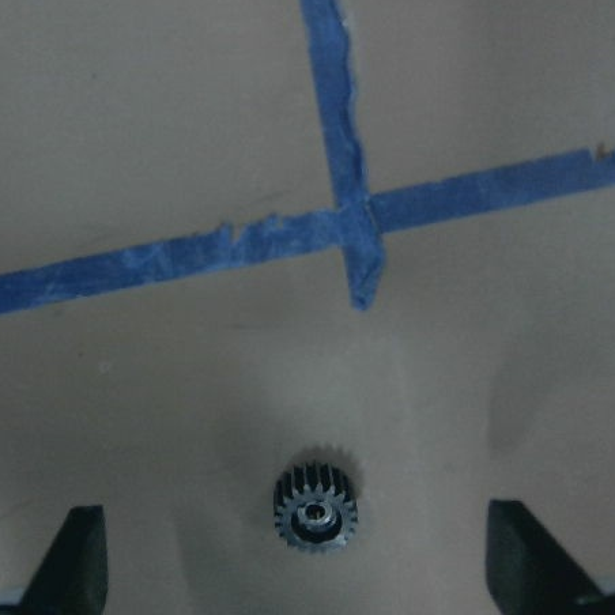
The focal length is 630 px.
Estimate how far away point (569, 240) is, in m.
0.151
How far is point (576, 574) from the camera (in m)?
0.112
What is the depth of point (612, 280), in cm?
15.4
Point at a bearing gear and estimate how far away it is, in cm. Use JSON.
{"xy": [313, 498], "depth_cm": 16.4}
